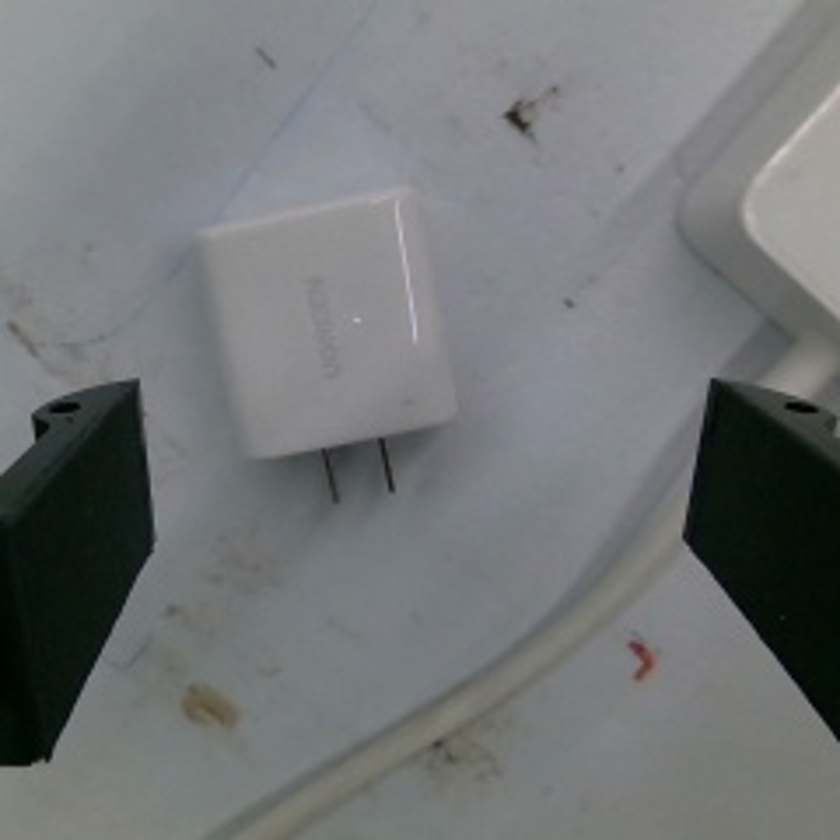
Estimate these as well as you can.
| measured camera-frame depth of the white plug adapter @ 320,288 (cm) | 15.9 |
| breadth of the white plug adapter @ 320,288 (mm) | 46 |
